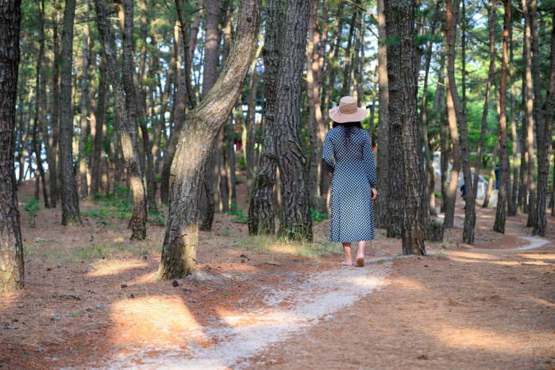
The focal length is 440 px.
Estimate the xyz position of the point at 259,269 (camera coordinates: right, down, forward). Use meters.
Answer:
(-0.25, 1.14, 6.00)

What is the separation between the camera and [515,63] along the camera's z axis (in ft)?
70.6

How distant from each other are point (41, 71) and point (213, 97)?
1412 centimetres

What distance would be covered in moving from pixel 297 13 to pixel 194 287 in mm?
5604

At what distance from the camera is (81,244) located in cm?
898

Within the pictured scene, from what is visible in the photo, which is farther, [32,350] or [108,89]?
[108,89]

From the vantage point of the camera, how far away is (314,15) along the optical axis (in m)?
16.0

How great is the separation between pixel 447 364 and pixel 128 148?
712 cm

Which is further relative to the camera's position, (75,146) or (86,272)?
(75,146)

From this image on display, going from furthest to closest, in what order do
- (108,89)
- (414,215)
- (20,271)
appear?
1. (108,89)
2. (414,215)
3. (20,271)

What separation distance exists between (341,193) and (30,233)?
8263 millimetres

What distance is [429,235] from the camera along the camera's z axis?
35.3 feet

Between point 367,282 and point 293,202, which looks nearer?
point 367,282

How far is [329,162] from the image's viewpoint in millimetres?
6391

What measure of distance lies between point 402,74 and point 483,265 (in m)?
2.98

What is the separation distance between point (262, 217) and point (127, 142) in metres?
3.05

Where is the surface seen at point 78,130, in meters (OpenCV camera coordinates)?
(-17.14, -4.68, 38.16)

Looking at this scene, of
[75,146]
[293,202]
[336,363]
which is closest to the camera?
[336,363]

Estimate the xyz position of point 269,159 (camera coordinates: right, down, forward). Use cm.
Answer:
(-16, -51, 905)

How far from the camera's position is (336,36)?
21.3 metres

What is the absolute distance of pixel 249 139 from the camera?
818 inches

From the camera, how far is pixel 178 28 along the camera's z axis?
1970 cm

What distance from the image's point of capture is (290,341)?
11.2 ft
